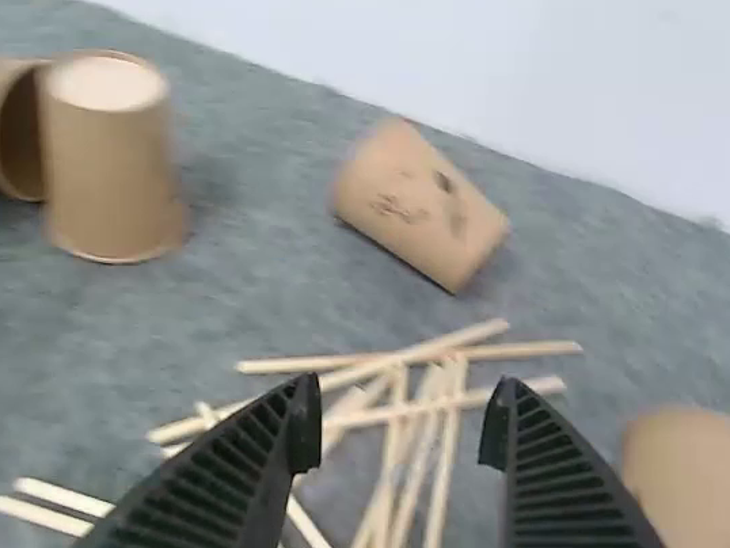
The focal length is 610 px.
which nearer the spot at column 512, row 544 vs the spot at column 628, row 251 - The spot at column 512, row 544.
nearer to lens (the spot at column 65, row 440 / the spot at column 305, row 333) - The spot at column 65, row 440.
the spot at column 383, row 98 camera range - 0.47 meters.
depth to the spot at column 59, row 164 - 0.29 meters.
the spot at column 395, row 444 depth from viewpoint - 0.27 meters.
